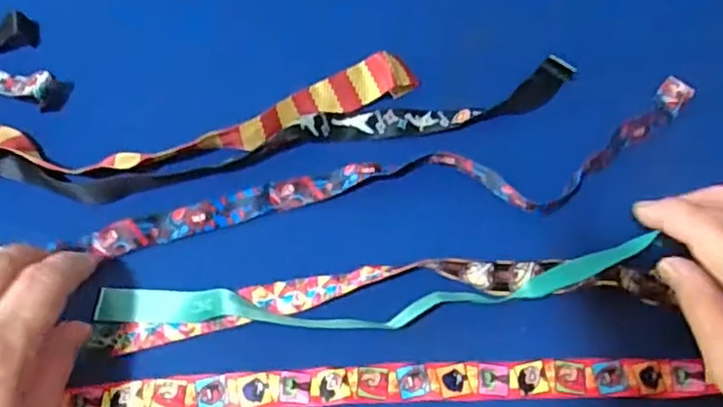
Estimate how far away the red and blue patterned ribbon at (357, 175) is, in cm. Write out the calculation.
Edge pixels: (93, 252), (694, 94)
Physical span: about 38.3 cm
Span in the image = sqrt((694 - 93)^2 + (252 - 94)^2) = 621 px
Focal length: about 660 px
Distance = focal length * physical span / span in the image = 660 * 38.3 / 621 = 40.7 cm
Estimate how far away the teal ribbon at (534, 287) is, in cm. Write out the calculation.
Edge pixels: (96, 316), (635, 255)
Physical span: about 30.6 cm
Span in the image = sqrt((635 - 96)^2 + (316 - 255)^2) = 542 px
Distance = focal length * physical span / span in the image = 660 * 30.6 / 542 = 37.3 cm
